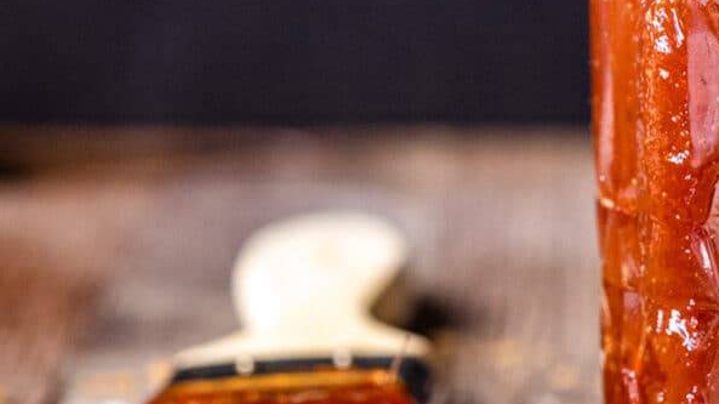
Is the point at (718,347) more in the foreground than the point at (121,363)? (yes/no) yes
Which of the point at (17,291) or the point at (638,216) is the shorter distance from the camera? Comparing how far the point at (17,291) and the point at (638,216) are from the camera, the nearer is the point at (638,216).
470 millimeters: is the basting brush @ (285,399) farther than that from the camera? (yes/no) no
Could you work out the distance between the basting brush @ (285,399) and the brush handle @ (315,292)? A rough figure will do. Measured in 3D, the distance from the basting brush @ (285,399) to the brush handle @ (315,292) is 49 millimeters.
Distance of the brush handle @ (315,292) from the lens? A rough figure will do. The estimated depth of the brush handle @ (315,292) from the camera is 375 millimeters.
